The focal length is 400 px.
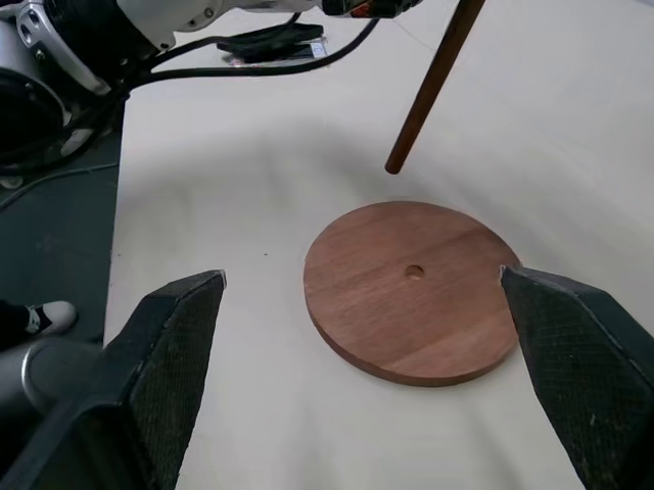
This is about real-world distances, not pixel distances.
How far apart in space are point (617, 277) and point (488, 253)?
0.086 m

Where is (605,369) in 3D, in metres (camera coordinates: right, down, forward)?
(0.046, 0.020, 0.065)

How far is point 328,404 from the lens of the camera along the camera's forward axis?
0.675 feet

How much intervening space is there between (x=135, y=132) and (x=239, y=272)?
0.218m

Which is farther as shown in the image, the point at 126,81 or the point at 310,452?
the point at 126,81

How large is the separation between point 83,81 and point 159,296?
22.5cm

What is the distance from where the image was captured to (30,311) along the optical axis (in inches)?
44.73

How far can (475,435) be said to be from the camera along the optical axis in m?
0.193

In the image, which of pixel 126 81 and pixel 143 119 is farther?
pixel 143 119

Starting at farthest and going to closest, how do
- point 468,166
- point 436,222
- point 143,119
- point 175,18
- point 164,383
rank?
point 143,119 > point 468,166 > point 436,222 > point 175,18 > point 164,383

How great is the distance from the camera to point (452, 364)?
0.686 feet

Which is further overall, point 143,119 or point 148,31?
point 143,119

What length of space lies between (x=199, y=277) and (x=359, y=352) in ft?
0.461

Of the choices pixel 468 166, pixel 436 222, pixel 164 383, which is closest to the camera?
pixel 164 383

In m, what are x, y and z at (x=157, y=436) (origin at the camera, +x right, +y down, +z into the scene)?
(-0.026, 0.030, 0.063)

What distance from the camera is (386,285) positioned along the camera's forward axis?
0.245 meters

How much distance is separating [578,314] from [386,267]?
18.2 cm

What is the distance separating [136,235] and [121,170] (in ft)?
0.294

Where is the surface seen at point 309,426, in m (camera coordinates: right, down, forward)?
(-0.006, 0.090, 0.199)

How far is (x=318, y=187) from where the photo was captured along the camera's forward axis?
0.324 metres

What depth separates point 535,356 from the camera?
3.39 inches

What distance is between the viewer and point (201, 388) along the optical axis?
8.6cm

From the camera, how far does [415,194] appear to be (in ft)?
1.042
